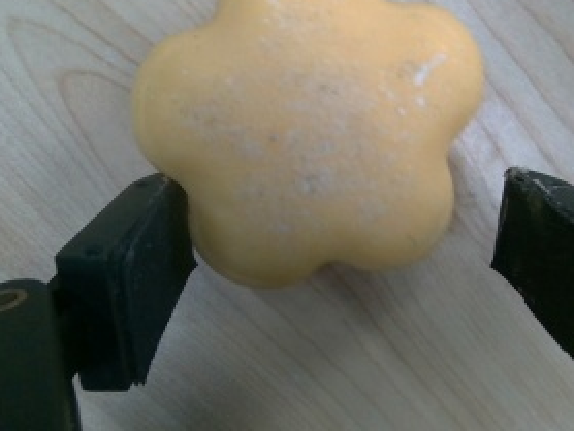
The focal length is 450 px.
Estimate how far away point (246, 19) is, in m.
0.069
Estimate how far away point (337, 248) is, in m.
0.076
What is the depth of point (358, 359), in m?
0.121
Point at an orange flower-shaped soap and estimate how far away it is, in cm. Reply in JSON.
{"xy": [306, 112], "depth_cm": 7.0}
